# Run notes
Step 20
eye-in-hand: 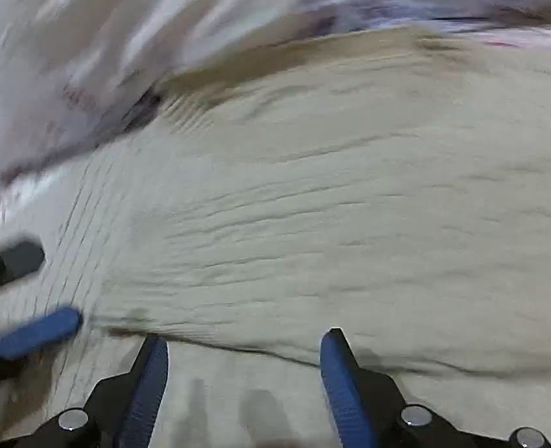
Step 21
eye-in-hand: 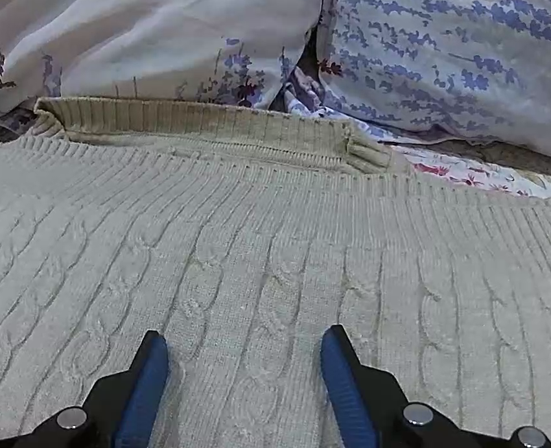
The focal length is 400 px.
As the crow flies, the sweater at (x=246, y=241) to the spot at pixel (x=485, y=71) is 0.166 m.
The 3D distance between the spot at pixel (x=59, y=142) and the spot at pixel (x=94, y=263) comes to 0.113 m.
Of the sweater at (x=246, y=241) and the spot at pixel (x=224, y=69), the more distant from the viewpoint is the spot at pixel (x=224, y=69).
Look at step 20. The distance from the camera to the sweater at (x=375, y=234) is 0.164 m.
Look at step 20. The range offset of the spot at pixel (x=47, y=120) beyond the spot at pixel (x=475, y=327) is 0.229 m.
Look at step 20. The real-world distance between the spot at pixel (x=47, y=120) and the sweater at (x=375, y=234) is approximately 0.352 m.
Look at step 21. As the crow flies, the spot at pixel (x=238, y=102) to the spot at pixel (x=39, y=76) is 0.123 m.
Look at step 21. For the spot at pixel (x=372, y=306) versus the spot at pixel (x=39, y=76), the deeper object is the spot at pixel (x=39, y=76).
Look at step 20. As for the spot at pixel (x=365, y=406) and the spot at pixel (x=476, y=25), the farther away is the spot at pixel (x=476, y=25).
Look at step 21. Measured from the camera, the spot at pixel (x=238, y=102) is 0.220 m away.
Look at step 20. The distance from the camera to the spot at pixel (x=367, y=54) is 0.238 m.
